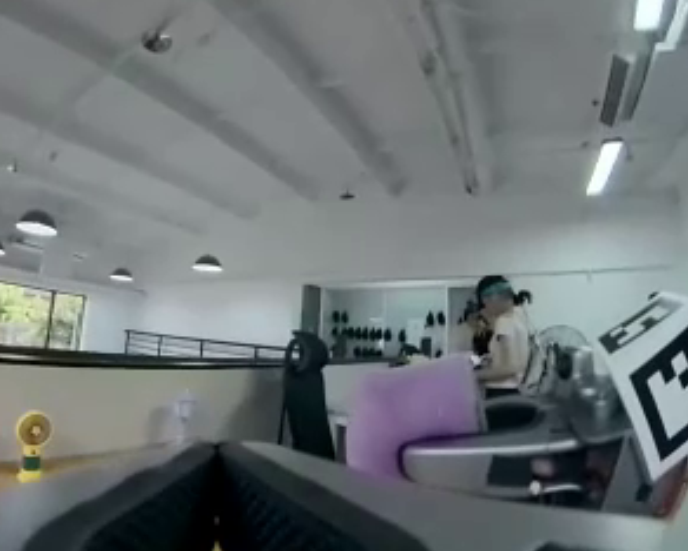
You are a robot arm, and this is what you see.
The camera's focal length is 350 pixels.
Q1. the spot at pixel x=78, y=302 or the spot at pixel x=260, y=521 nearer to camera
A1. The spot at pixel x=260, y=521

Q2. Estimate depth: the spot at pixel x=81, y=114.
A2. Around 3.08 meters

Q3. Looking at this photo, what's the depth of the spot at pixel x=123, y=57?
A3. Around 2.51 meters

